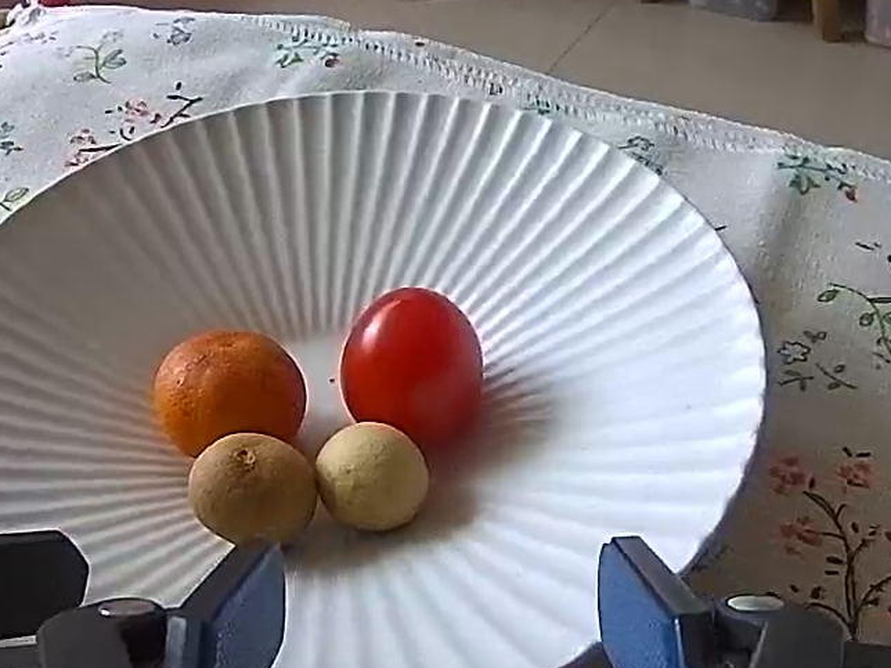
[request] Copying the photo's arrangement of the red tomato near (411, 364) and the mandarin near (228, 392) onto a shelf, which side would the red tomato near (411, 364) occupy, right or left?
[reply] right
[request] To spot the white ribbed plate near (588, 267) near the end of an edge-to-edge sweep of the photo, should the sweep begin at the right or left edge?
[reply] left
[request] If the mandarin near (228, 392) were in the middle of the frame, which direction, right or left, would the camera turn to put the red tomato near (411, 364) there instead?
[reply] right
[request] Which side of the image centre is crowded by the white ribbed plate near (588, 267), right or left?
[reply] right
